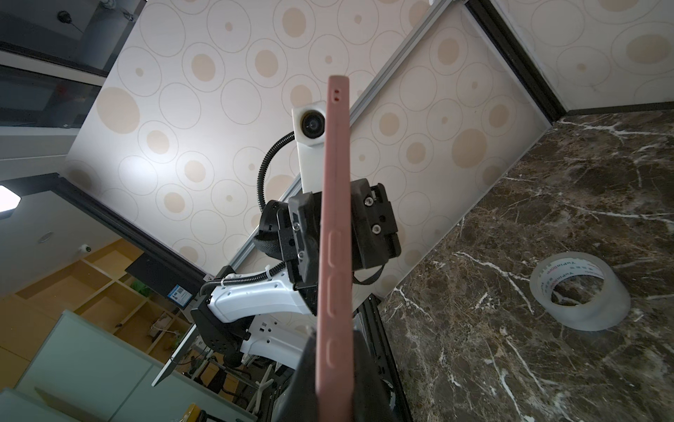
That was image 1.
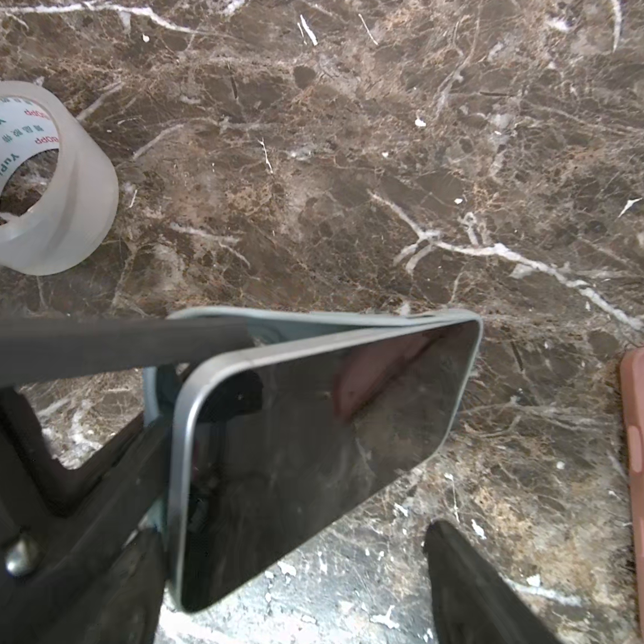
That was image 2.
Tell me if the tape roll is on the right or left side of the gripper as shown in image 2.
left
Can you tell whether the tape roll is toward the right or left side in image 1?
right
